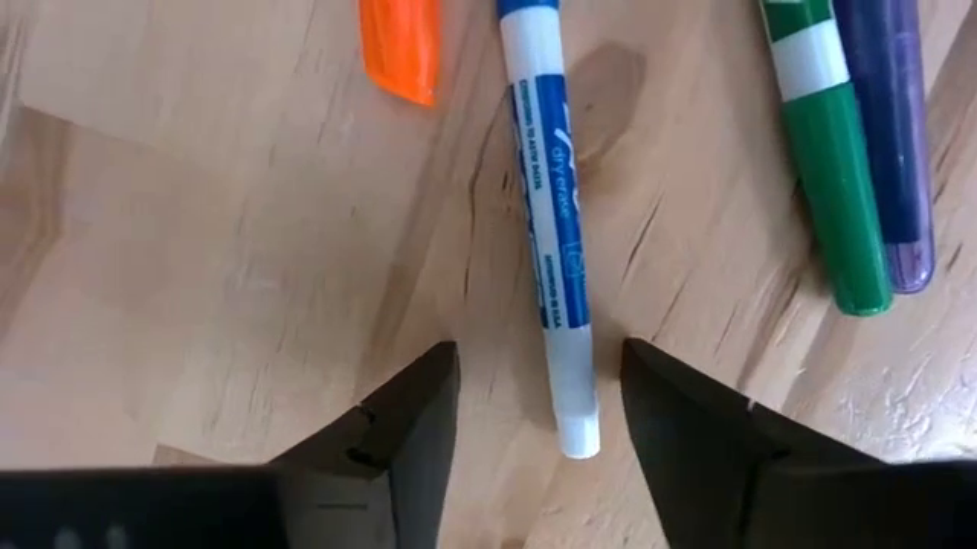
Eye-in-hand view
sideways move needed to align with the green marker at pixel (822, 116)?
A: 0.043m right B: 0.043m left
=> A
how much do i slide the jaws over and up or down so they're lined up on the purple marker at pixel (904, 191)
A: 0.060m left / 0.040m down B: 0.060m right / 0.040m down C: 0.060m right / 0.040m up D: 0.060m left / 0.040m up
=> C
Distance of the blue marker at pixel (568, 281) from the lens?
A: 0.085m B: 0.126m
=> A
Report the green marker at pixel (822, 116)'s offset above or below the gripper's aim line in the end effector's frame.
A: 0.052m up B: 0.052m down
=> A
